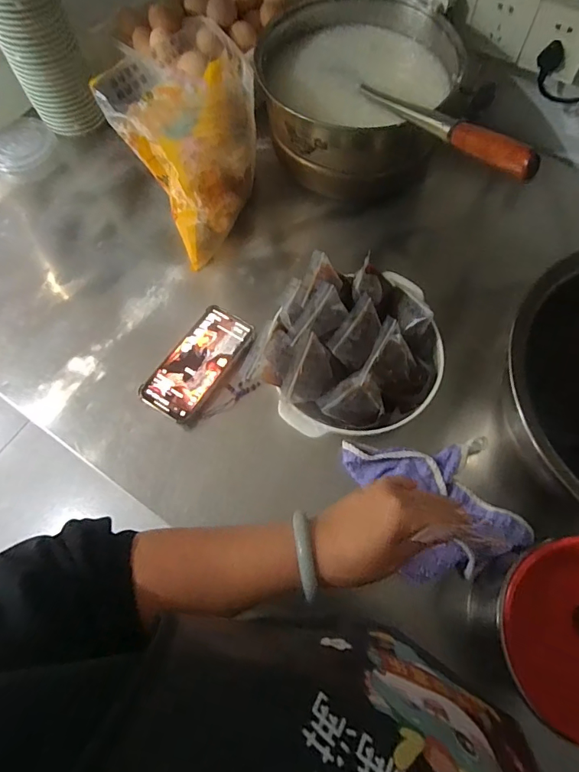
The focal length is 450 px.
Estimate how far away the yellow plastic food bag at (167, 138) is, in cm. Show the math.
Edges: (116, 43), (227, 237)
Real size across the line of sight ≈ 31.0 cm
Size in pixels = sqrt((227 - 116)^2 + (237 - 43)^2) = 224 px
Distance from the camera = focal length * real size / size in pixels = 450 * 31.0 / 224 = 62.3 cm
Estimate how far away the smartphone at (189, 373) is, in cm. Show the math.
Edges: (236, 316), (161, 413)
Real size across the line of sight ≈ 16.1 cm
Size in pixels = sqrt((236 - 161)^2 + (413 - 316)^2) = 123 px
Distance from the camera = focal length * real size / size in pixels = 450 * 16.1 / 123 = 58.9 cm
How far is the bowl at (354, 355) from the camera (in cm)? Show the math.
Edges: (400, 275), (301, 434)
Real size across the line of sight ≈ 23.8 cm
Size in pixels = sqrt((400 - 301)^2 + (434 - 275)^2) = 187 px
Distance from the camera = focal length * real size / size in pixels = 450 * 23.8 / 187 = 57.3 cm
